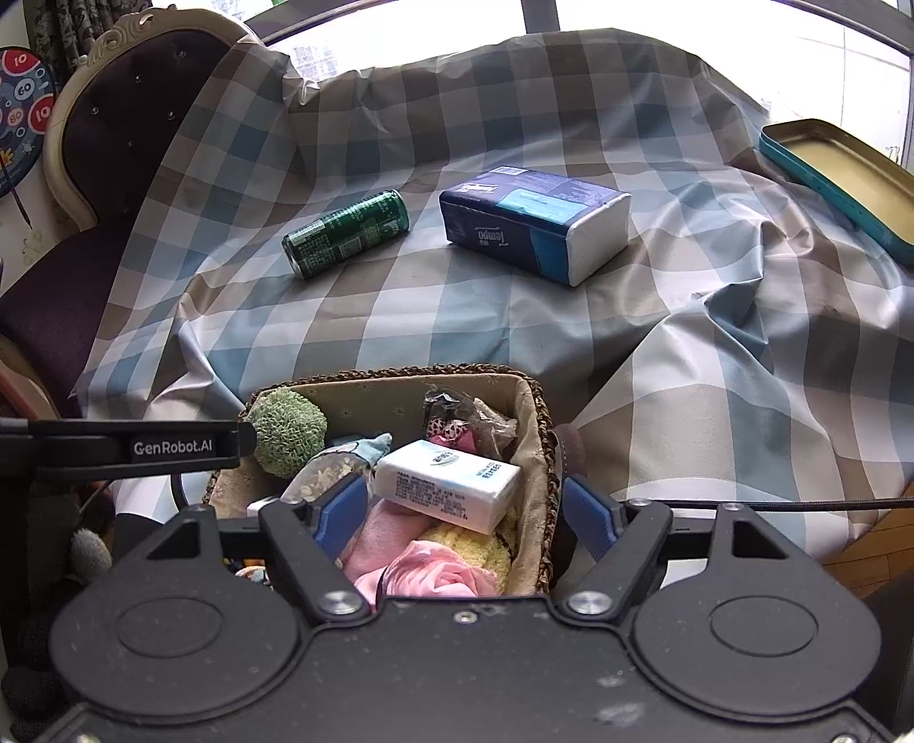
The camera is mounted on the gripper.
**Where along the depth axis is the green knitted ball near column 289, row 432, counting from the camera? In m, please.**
0.279 m

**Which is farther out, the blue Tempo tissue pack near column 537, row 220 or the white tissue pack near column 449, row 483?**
The blue Tempo tissue pack

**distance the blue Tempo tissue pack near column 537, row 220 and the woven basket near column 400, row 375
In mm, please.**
162 mm

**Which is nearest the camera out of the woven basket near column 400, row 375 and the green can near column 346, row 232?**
The woven basket

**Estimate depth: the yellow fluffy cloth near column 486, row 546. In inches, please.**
8.7 in

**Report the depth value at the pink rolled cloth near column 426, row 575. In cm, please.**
18.1 cm

